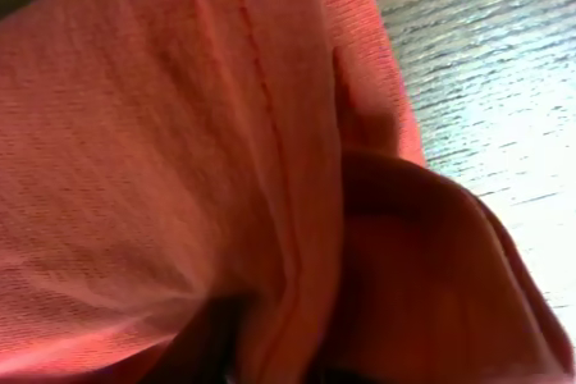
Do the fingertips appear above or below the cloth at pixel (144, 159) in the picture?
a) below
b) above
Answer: a) below
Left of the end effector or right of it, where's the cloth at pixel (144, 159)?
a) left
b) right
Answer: a) left
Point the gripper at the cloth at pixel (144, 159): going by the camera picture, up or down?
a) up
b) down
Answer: a) up
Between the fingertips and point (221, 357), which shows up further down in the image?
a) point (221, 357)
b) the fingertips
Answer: a) point (221, 357)
